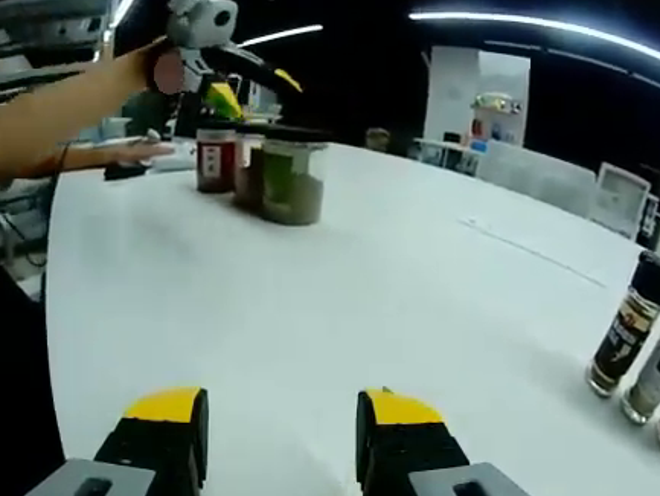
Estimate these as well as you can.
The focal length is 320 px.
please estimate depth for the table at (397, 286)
30.3 centimetres
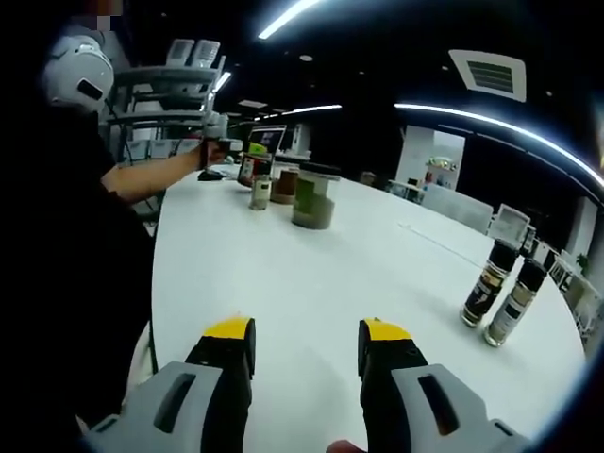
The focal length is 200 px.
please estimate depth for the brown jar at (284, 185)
49.2 centimetres
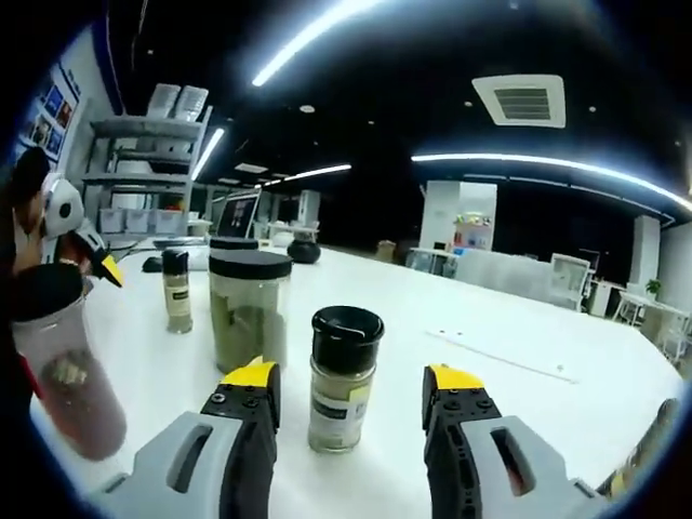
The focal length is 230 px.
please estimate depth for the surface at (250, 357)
18.7 centimetres
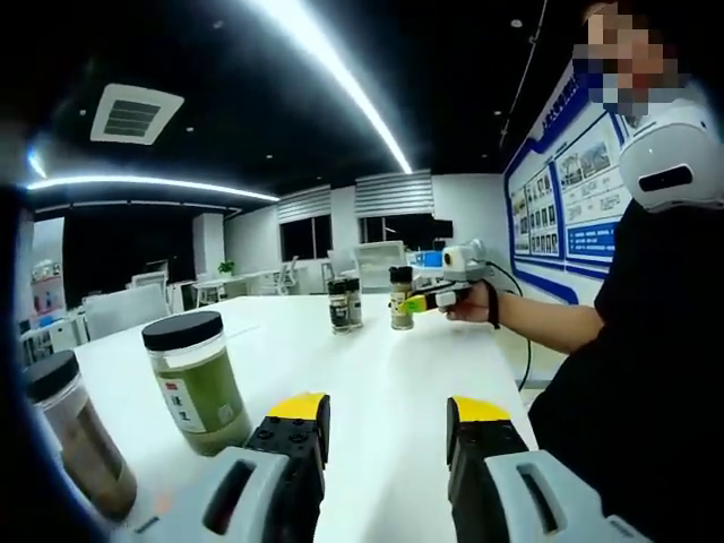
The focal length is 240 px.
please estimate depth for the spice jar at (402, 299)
39.7 centimetres
